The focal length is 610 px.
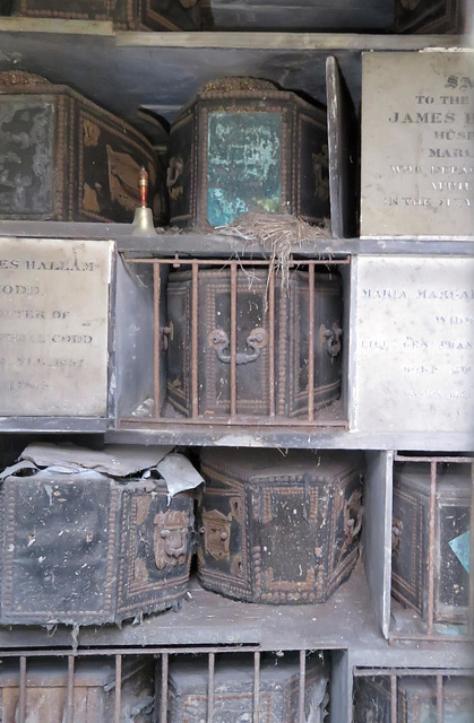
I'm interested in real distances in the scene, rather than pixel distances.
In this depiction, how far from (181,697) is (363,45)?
7.59ft

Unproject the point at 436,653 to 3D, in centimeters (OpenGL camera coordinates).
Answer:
(67, -98, -203)

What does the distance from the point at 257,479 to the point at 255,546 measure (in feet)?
0.83

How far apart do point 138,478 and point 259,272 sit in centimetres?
85

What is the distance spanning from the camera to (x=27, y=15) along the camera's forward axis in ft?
6.93

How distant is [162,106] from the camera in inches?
104

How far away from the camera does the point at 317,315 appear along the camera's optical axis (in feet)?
7.73

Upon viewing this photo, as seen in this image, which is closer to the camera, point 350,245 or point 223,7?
point 350,245

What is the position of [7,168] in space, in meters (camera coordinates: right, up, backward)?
(-0.86, 0.72, -2.27)

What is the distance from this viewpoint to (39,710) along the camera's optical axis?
207cm

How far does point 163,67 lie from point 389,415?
5.03ft

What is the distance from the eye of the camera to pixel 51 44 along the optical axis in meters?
2.13

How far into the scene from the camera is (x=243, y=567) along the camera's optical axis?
7.54 ft

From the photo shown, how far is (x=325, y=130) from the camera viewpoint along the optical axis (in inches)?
97.7

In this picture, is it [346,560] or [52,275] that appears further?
[346,560]

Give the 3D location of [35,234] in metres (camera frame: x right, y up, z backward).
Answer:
(-0.67, 0.42, -2.02)

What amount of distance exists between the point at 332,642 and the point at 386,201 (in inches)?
59.5

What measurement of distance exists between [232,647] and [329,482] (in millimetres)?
660

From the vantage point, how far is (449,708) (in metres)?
2.03

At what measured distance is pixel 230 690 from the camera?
2.09 meters

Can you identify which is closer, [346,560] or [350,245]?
[350,245]
